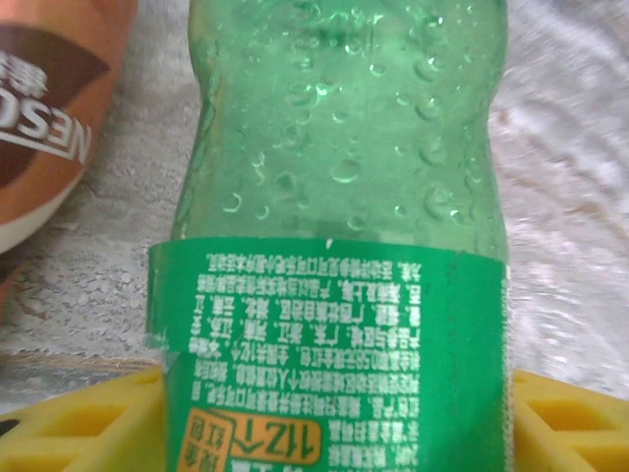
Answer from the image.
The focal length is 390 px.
Q1. What depth does the camera see the green plastic bottle at pixel (340, 197) at?
[A] 10 millimeters
[B] 19 millimeters
[C] 35 millimeters
[D] 67 millimeters
A1. D

Q2. How much distance separates the camera from the surface at (597, 220)?
[A] 303 millimeters
[B] 215 millimeters
[C] 152 millimeters
A2. C

Q3. How far from the camera would you say the surface at (273, 229) is?
[A] 24 millimeters
[B] 67 millimeters
[C] 40 millimeters
A3. B

